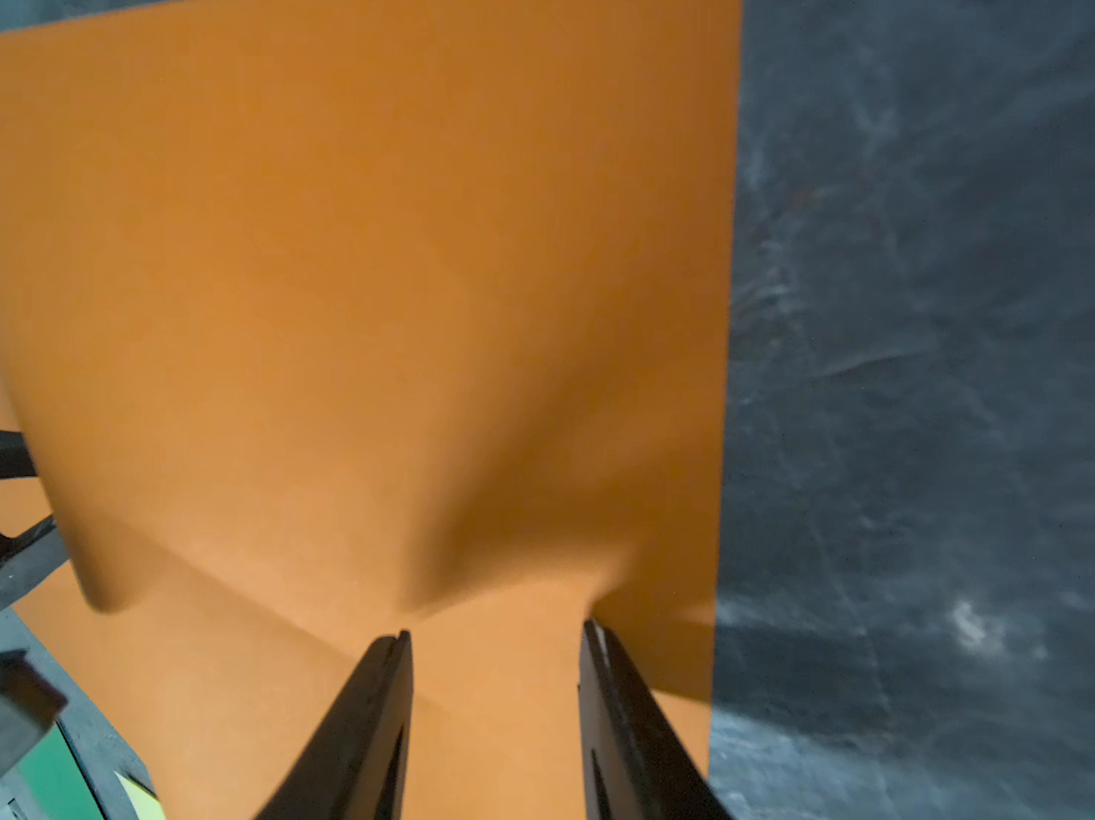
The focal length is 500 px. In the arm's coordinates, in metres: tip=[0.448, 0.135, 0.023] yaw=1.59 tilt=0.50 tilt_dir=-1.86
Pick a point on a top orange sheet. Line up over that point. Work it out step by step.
Top orange sheet: pixel (338, 216)
Going straight down, the gripper lands at: (516, 637)
Gap right in the image ≈ -0.030 m
Gap up in the image ≈ 0.078 m
Image right, in the arm's axes = (cos(yaw), sin(yaw)) = (cos(1.59), sin(1.59)) = (-0.019, 1.000)
Image up, in the arm's axes = (-sin(yaw), cos(yaw)) = (-1.000, -0.019)
Move = gap right × image right + gap up × image up = -0.030 × (-0.019, 1.000) + 0.078 × (-1.000, -0.019) = (-0.077, -0.031) m
Goal = tip + move = (0.448, 0.135) + (-0.077, -0.031) = (0.371, 0.104) m
Distance to move = √((-0.077)² + (-0.031)²) = 0.083 m
Lined up to begin with (within 0.02 m)? 0.083 ≥ 0.02, so no
